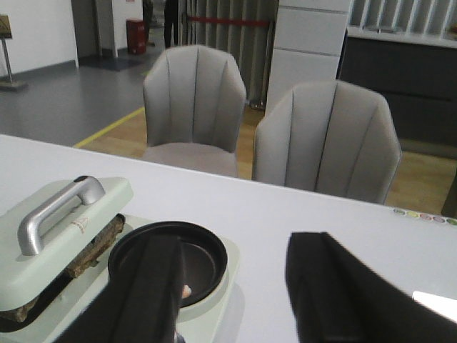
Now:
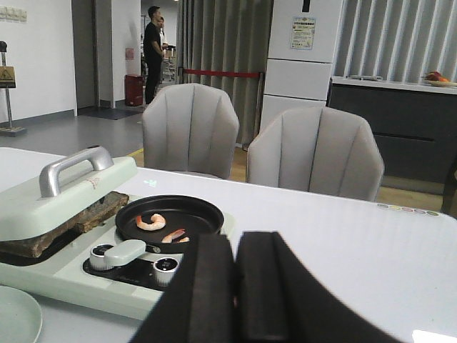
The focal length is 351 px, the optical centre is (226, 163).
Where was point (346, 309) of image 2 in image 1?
on the gripper
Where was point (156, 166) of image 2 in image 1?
[159, 139]
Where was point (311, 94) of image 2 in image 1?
[324, 49]
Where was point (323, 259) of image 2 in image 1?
hidden
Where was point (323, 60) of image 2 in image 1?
[339, 8]
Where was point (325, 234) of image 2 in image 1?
hidden
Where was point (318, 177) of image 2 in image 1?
[328, 162]
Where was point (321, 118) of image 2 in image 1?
[336, 95]
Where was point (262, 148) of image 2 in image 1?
[271, 130]
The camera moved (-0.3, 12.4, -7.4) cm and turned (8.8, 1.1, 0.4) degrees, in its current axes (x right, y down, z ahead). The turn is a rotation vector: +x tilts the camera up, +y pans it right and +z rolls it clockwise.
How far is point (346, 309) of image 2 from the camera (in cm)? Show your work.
Same point in image 1: it moves with the camera, so can't triangulate
Estimated depth ~ 7.4 cm
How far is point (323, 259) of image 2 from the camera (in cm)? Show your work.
Same point in image 1: hidden, so can't triangulate
Estimated depth ~ 61.5 cm
